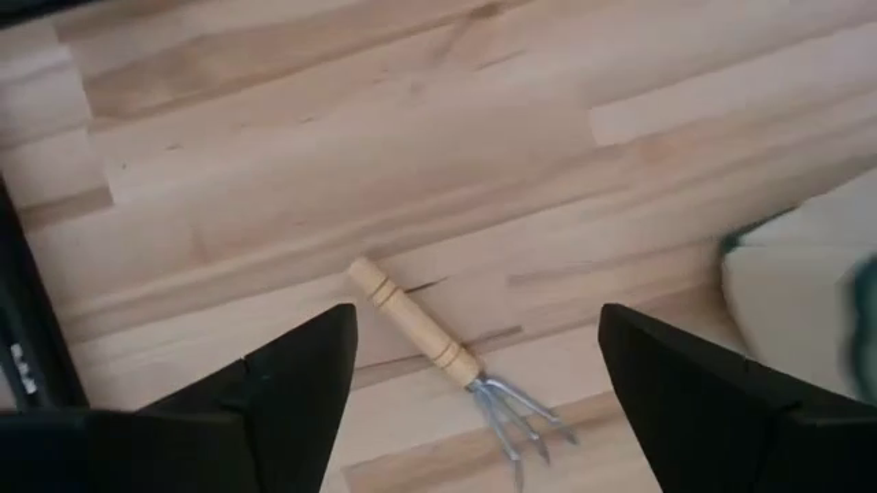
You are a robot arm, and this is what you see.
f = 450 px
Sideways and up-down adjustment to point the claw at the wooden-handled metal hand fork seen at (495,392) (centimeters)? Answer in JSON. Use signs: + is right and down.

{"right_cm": 2.0, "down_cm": 10.9}

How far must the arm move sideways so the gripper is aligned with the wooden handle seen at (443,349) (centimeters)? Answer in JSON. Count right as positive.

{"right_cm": -1.0}

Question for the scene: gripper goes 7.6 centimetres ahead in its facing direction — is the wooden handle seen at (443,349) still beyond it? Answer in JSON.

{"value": true}

